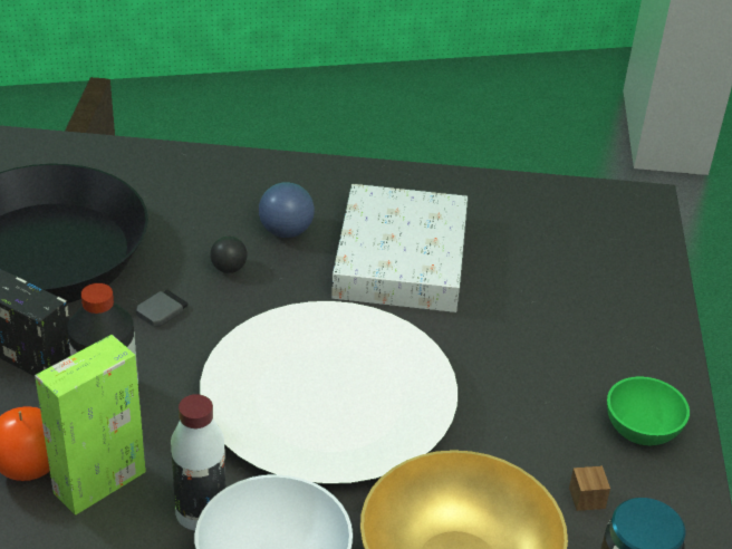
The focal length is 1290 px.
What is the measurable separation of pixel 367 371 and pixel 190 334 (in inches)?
7.97

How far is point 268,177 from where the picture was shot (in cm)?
166.0

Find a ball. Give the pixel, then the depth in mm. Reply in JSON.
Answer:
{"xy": [228, 254], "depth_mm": 1480}

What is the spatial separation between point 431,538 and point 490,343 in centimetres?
29.0

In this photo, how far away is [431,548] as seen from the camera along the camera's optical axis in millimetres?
1208

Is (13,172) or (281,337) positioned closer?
(281,337)

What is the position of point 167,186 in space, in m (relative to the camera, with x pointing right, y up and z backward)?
(-0.250, 0.111, -1.634)

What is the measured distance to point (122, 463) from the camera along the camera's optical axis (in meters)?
1.23

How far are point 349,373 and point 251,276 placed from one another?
19.8 centimetres

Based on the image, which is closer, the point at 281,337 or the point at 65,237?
the point at 281,337

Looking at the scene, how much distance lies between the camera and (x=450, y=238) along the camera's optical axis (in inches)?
59.78

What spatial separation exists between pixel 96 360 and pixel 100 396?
0.108 ft

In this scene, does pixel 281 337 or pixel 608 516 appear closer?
pixel 608 516

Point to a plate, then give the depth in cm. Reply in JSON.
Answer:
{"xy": [329, 391], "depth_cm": 136.1}

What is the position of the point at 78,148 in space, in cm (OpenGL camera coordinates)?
(-37.5, 16.4, -168.9)

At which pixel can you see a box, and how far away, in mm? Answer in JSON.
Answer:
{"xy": [401, 248], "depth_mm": 1499}

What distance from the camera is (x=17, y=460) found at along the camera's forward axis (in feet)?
3.98

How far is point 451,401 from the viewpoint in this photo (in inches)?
52.57

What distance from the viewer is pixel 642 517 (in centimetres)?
106.7

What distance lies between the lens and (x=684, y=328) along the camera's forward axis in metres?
1.47
